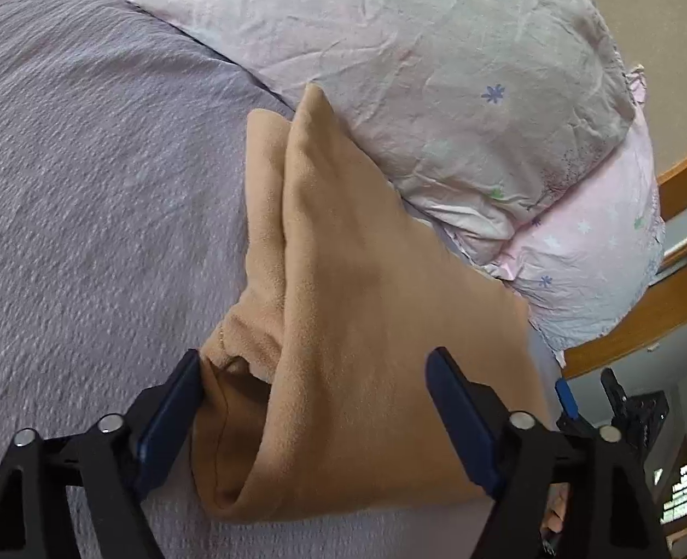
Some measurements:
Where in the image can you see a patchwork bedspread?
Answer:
I don't see a patchwork bedspread.
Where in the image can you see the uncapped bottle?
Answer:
I don't see an uncapped bottle.
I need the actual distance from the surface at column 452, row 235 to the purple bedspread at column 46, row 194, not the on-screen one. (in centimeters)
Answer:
roughly 38.5 cm
